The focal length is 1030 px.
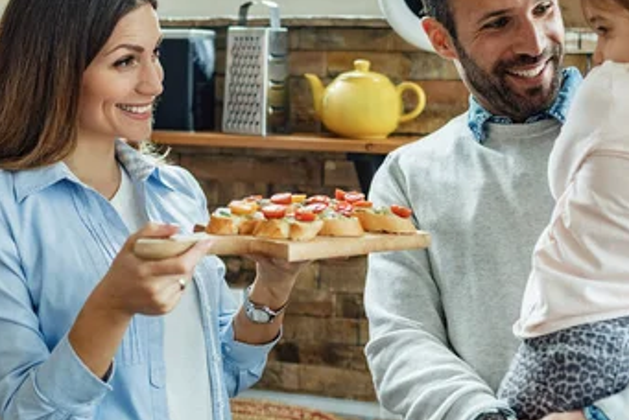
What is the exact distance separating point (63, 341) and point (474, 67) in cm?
67

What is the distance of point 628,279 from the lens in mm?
1181

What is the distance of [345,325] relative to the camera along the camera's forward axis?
2.40m

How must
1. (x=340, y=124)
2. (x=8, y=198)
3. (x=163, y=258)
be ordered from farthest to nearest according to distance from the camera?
(x=340, y=124) > (x=8, y=198) > (x=163, y=258)

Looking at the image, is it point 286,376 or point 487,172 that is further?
point 286,376

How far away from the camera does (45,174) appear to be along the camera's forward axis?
143cm

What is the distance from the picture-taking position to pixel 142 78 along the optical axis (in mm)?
1459

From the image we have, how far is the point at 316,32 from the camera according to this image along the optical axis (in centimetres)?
235

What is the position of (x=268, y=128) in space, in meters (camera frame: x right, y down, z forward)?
(-0.10, -0.18, 2.25)

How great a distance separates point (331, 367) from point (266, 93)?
0.68m

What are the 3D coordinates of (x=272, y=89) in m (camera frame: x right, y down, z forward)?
(-0.09, -0.26, 2.23)

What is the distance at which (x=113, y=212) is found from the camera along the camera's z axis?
150 centimetres

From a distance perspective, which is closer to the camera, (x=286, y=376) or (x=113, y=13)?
(x=113, y=13)

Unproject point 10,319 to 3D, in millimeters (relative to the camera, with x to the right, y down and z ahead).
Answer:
(-395, 143, 1338)

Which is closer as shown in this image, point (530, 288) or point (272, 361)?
point (530, 288)

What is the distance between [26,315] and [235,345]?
377mm

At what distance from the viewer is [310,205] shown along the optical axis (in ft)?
4.81

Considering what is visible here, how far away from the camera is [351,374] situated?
7.89 feet

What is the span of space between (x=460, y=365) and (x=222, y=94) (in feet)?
4.11

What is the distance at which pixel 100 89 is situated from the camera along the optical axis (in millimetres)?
1432

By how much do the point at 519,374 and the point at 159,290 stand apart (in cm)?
45

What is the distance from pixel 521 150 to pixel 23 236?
27.3 inches

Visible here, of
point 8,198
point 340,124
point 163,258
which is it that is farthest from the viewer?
point 340,124
